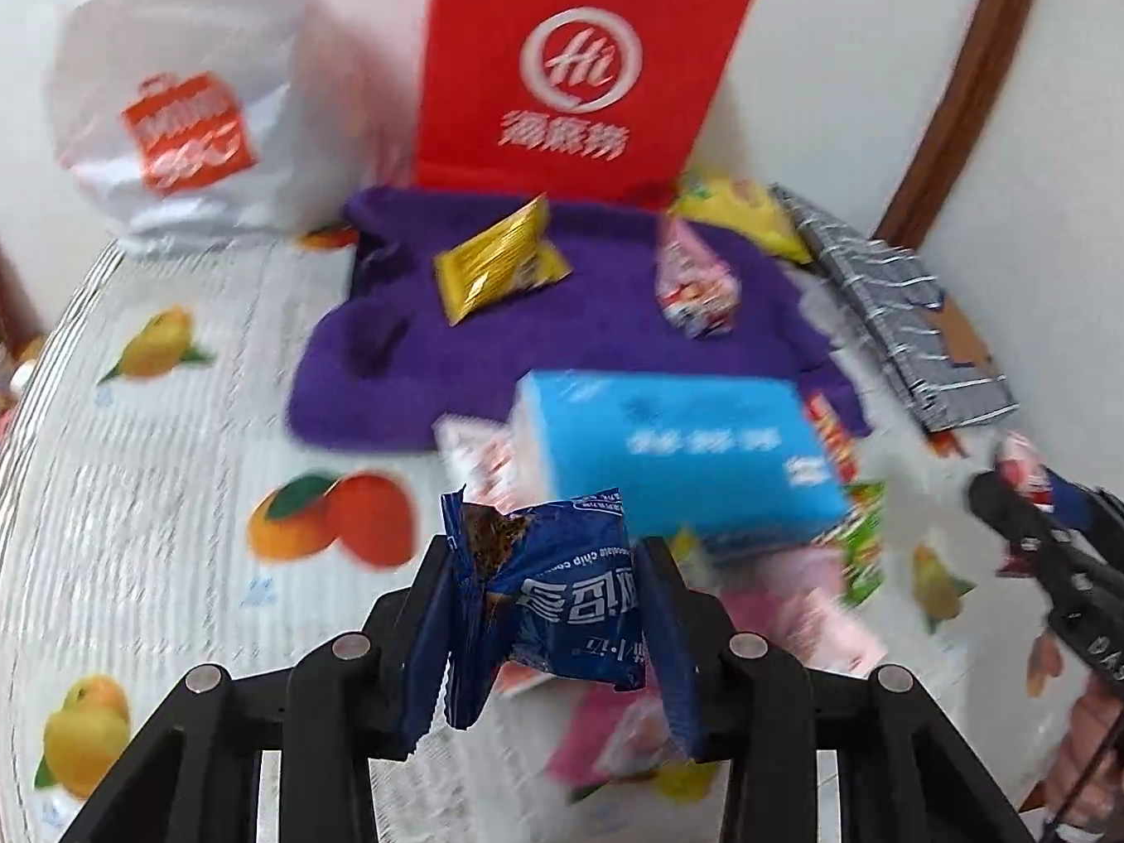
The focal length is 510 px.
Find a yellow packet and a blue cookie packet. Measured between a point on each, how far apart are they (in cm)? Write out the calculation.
Yellow packet: at (508, 257), depth ≈ 30.7 cm
Blue cookie packet: at (545, 579), depth ≈ 10.5 cm
Difference in the image plane ≈ 13.8 cm
Depth difference = 30.7 - 10.5 = 20.2 cm
Total distance = sqrt(difference in the image plane^2 + depth difference^2) = sqrt(13.8^2 + 20.2^2) = 24.5 cm
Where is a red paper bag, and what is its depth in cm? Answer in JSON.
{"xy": [581, 40], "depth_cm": 28.7}
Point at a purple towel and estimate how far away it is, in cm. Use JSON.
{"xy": [356, 392], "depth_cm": 22.3}
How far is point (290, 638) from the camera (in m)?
0.179
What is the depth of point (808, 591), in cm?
21.3
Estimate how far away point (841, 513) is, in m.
0.218
